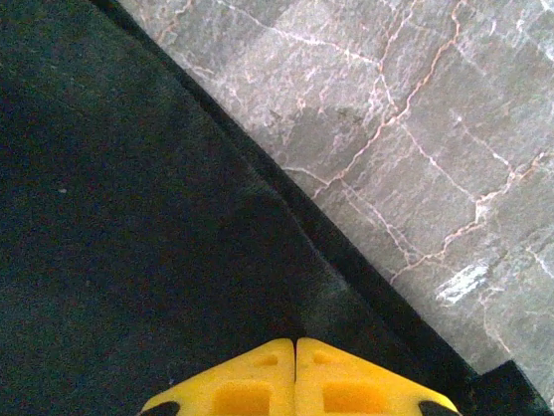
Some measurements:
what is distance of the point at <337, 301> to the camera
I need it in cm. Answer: 9.4 centimetres
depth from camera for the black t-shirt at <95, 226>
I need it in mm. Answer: 95 millimetres
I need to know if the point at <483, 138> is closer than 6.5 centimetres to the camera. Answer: no
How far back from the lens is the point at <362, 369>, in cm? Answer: 7.3 centimetres
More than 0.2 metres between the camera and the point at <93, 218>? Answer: no
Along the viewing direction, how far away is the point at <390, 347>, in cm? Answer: 9.5 centimetres
